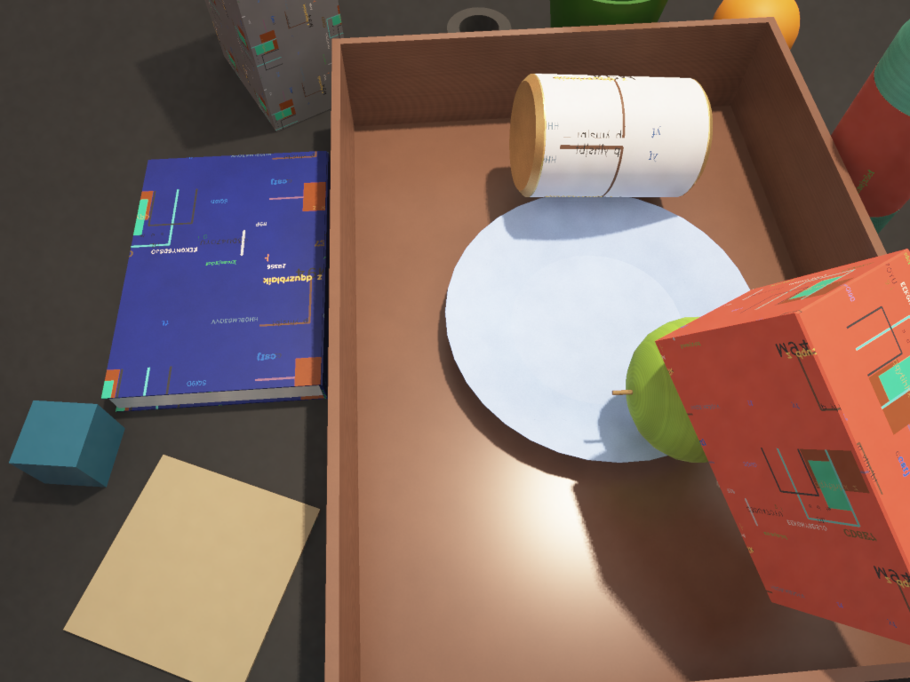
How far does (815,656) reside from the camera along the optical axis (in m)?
0.34

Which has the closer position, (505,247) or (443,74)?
(505,247)

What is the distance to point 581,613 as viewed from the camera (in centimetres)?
34.6

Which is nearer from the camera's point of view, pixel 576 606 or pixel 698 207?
pixel 576 606

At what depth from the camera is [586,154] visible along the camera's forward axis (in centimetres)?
39.9

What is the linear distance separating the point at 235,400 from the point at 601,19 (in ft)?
1.14

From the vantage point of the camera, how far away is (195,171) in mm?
467

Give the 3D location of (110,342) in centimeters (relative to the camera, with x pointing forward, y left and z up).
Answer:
(42.5, 21.5, -0.1)

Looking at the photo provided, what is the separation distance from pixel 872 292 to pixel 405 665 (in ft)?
0.86

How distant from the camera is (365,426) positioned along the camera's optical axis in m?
0.40

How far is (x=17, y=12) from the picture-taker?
580mm

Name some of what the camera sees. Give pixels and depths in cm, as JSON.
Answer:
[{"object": "tile", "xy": [195, 574], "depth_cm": 35.6}, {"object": "can", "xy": [609, 136], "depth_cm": 39.6}]

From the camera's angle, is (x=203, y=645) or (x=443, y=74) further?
(x=443, y=74)

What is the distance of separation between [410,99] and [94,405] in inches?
11.58

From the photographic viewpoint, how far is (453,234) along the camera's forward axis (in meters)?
0.46

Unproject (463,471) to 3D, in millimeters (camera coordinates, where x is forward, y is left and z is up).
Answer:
(382, -5, -74)

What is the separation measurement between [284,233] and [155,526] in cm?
19.2

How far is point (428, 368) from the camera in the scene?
1.355 ft
